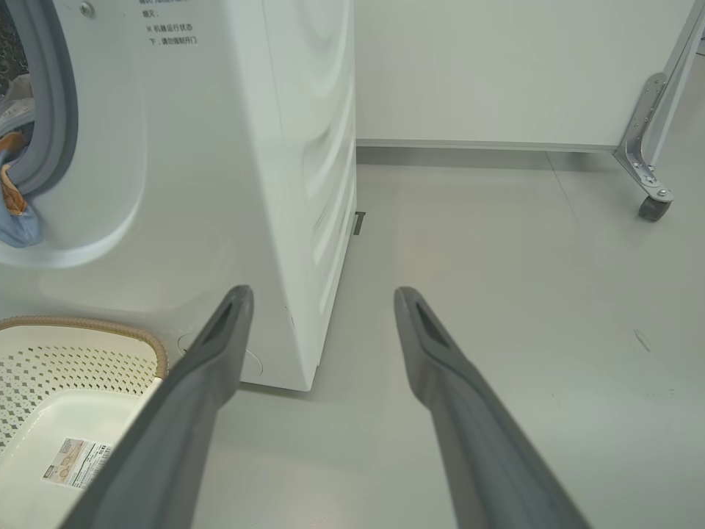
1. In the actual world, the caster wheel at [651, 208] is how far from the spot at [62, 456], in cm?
around 103.4 cm
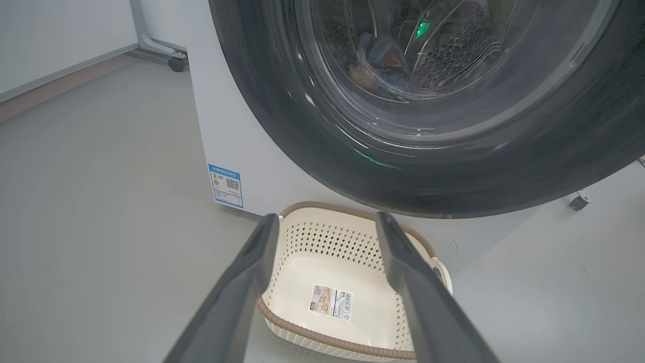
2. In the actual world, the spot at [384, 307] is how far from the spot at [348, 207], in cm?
around 20.0 cm
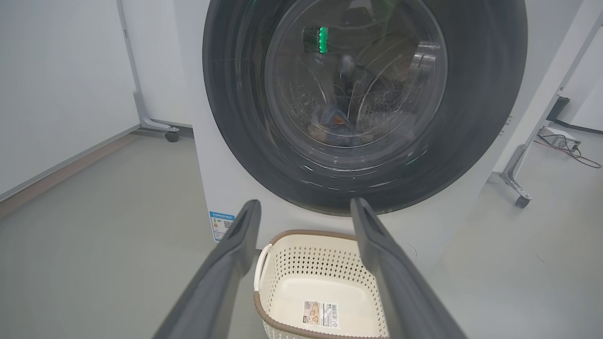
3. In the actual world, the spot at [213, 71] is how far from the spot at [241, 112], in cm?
around 6.9 cm
